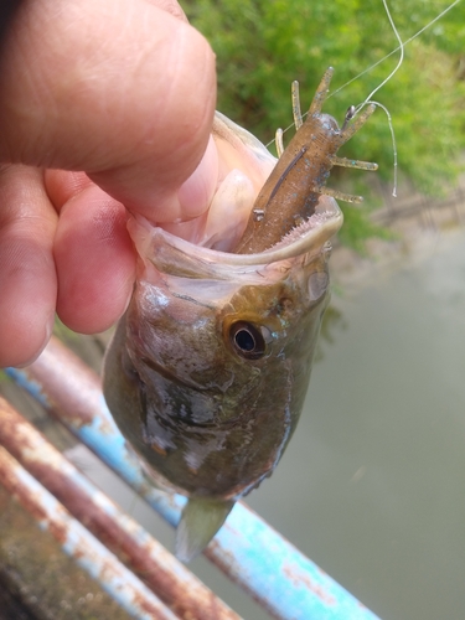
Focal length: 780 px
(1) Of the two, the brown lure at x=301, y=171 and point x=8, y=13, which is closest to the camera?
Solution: Point x=8, y=13.
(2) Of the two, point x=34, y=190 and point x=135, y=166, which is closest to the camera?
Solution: Point x=135, y=166.
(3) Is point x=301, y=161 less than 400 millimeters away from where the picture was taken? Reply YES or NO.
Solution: YES.
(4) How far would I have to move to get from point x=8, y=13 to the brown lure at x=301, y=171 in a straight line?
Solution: 70 millimeters.
